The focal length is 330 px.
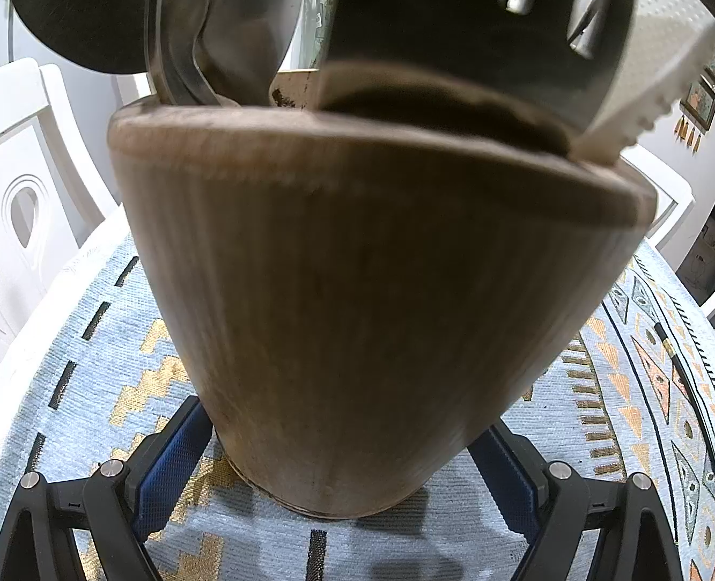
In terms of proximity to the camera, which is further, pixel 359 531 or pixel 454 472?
pixel 454 472

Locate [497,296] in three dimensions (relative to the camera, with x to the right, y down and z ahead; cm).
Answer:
(1.8, 0.1, 3.9)

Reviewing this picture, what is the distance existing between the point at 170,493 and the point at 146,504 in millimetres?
14

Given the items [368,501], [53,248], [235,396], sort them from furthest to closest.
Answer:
1. [53,248]
2. [368,501]
3. [235,396]

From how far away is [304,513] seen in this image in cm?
9.4

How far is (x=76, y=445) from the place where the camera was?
89 millimetres

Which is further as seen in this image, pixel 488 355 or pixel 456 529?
pixel 456 529

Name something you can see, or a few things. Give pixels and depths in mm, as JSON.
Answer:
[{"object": "wooden utensil holder", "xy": [365, 298], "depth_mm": 39}]

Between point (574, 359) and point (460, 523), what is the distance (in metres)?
0.138

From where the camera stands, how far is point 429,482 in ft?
0.383

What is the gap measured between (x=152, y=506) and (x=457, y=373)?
8.0 cm

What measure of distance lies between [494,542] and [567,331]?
0.109 metres

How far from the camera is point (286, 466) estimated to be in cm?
7.1

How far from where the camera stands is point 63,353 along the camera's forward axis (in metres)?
0.115

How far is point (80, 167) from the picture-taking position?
8.61 inches

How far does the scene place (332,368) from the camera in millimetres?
47

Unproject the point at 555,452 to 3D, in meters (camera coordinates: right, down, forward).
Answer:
(0.105, 0.081, 0.133)

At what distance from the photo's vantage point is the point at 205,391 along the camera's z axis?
0.223ft
